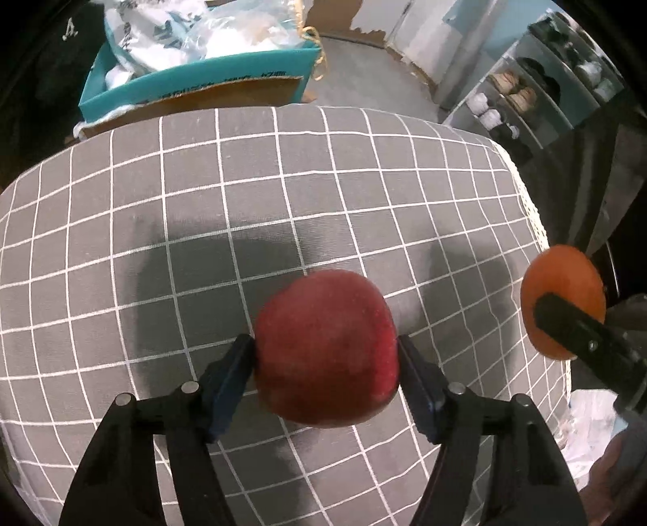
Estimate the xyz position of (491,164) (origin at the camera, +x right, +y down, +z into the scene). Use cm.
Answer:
(20.4, -13.0, 22.5)

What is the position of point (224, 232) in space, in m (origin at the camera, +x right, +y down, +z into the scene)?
(-0.060, -0.025, 0.143)

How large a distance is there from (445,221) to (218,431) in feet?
0.733

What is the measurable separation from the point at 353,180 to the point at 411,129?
3.54 inches

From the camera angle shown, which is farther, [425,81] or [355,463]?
[425,81]

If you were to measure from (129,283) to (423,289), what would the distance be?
0.204m

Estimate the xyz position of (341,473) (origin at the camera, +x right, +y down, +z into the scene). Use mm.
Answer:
(12, 129, 122)

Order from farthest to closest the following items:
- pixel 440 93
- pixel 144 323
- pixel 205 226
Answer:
pixel 440 93 → pixel 205 226 → pixel 144 323

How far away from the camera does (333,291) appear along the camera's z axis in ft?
0.315

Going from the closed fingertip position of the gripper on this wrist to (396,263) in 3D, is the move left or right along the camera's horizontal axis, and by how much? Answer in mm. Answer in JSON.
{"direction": "right", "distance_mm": 55}

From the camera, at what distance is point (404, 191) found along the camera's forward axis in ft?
0.631

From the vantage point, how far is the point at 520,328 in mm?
196

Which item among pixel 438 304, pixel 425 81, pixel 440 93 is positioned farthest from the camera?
pixel 425 81

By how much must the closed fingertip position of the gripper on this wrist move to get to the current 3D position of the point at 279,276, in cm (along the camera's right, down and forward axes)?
(-2.6, -3.3, 1.9)

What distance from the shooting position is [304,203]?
163mm

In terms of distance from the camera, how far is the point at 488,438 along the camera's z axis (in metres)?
0.152

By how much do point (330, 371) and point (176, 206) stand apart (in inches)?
5.22

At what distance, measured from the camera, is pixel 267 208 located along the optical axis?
0.154m

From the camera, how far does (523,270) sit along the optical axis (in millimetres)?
208

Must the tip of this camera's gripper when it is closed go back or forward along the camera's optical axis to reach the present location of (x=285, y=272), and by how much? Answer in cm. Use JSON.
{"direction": "forward", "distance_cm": 2.1}

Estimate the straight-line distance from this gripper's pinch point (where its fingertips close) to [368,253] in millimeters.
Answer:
72

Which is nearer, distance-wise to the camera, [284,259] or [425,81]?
[284,259]

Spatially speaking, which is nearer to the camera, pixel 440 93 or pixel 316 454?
pixel 316 454

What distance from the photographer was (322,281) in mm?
100

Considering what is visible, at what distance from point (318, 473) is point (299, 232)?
6.23 inches

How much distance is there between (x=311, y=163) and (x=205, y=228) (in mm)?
86

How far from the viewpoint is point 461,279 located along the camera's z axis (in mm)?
193
